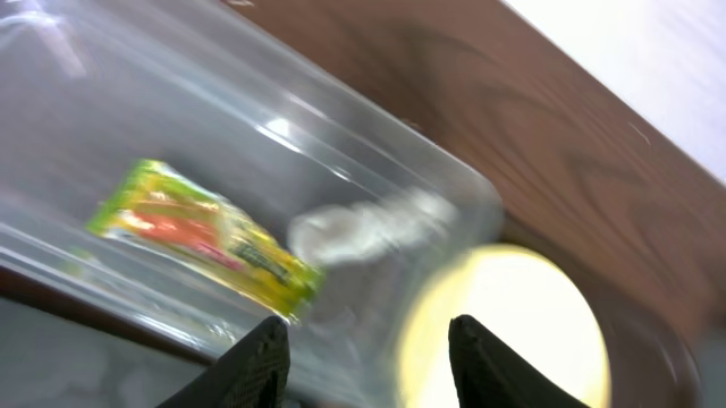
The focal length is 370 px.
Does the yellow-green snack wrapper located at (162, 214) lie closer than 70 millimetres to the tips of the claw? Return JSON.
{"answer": false}
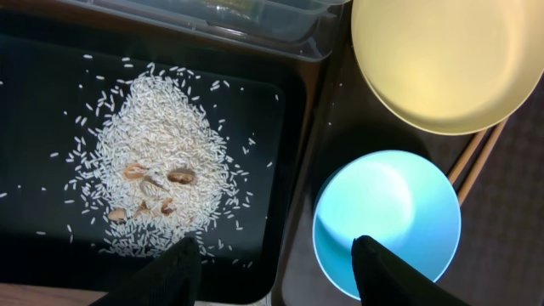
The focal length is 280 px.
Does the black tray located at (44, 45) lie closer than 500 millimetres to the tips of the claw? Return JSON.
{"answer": true}
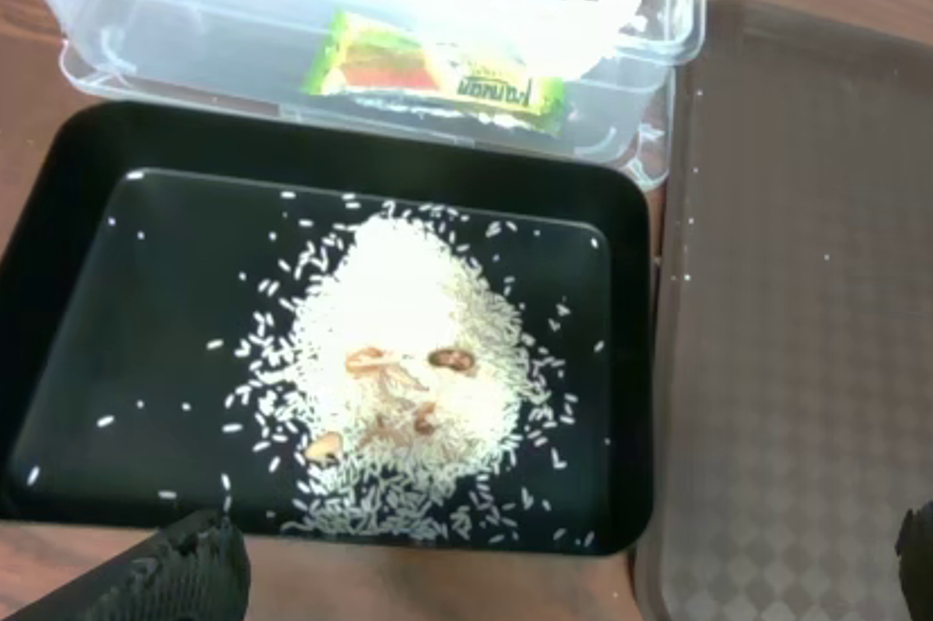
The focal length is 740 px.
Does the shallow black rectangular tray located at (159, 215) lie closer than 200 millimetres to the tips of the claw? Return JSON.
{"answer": false}
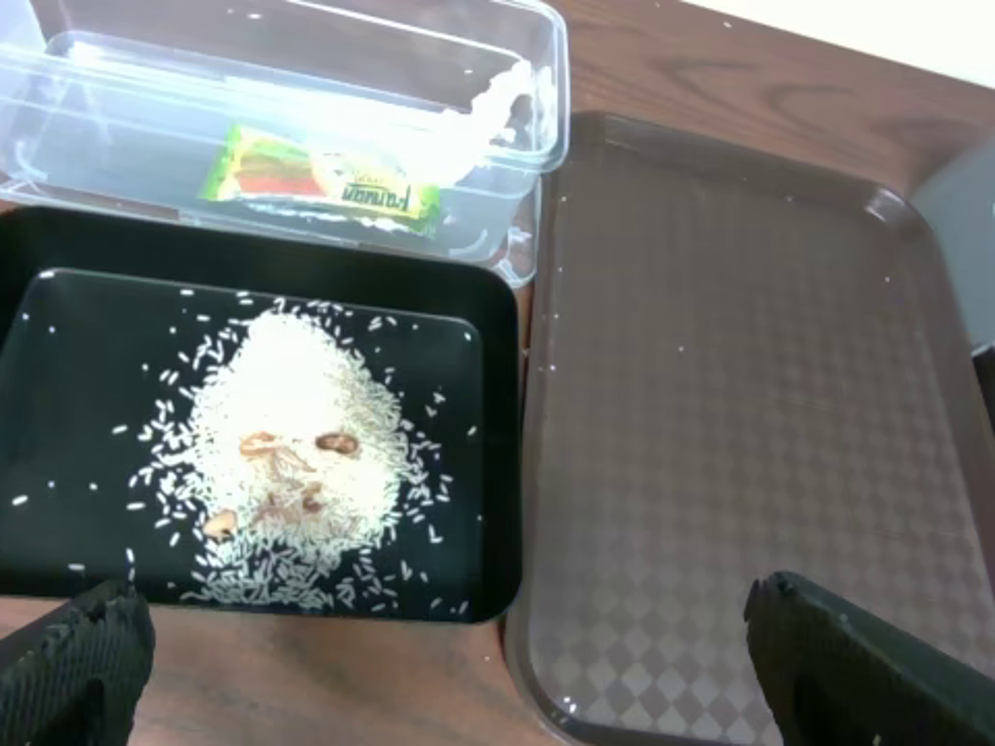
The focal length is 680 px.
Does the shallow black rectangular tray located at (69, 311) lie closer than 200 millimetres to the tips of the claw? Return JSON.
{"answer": false}
